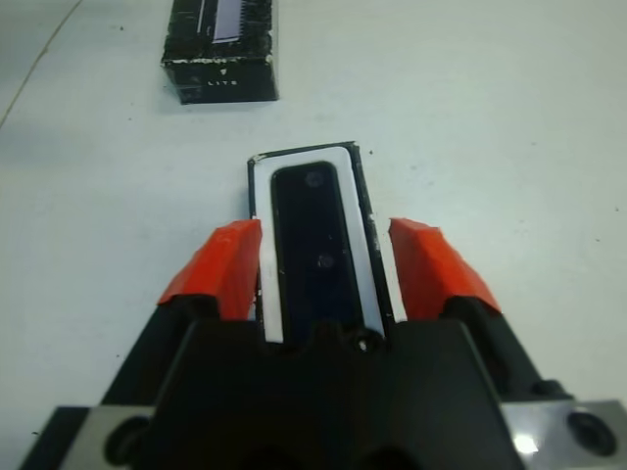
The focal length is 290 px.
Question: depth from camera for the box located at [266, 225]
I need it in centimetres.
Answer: approximately 12.0 cm

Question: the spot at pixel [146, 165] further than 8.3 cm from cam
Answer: yes

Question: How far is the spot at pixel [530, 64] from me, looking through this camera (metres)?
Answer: approximately 0.170 m

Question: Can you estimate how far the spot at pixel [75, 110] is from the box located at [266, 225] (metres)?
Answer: approximately 0.141 m

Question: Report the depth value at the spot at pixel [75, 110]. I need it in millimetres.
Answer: approximately 161 mm

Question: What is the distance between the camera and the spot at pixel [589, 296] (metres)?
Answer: approximately 0.130 m

